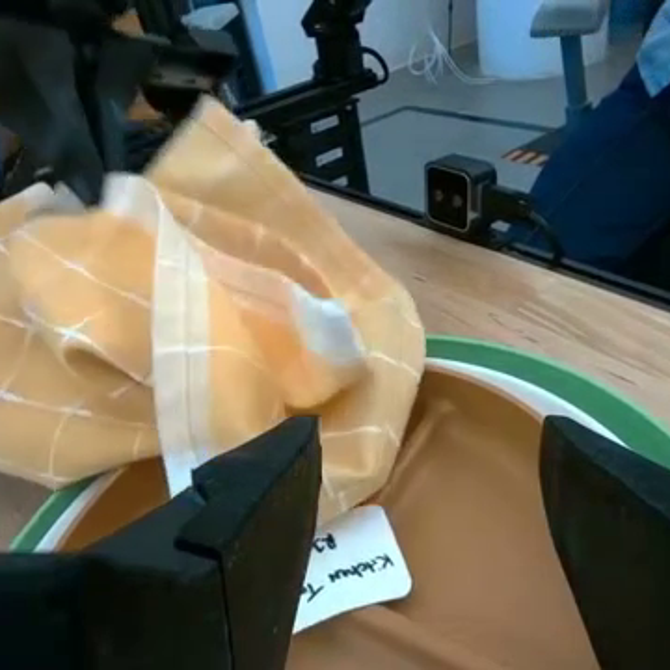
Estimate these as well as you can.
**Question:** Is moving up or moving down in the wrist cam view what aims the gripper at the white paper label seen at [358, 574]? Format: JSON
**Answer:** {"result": "down"}

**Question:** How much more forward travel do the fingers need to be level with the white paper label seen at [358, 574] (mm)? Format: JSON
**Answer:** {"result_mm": 68}

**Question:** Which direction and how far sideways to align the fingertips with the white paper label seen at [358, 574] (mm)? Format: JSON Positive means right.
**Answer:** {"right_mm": -10}

